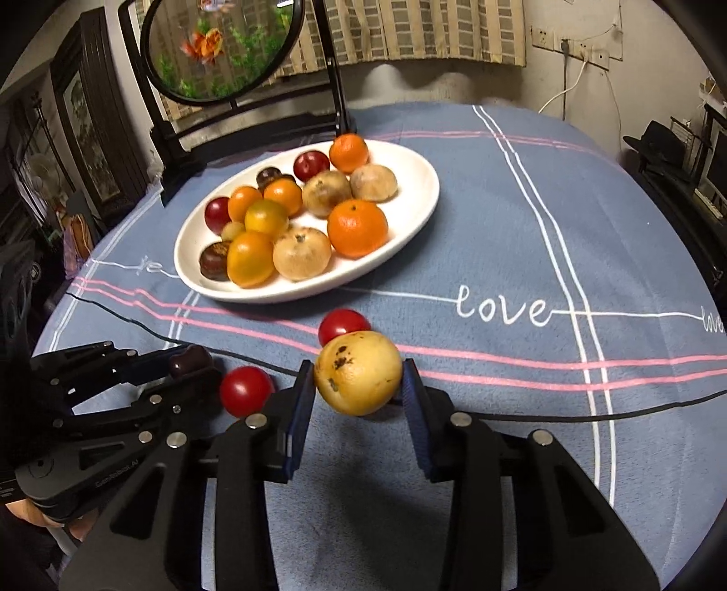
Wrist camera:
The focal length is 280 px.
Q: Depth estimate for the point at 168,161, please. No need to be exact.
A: 39 cm or so.
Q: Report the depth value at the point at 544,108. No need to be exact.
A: Roughly 65 cm from the viewpoint.
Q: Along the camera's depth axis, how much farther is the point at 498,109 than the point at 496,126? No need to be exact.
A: 5 cm.
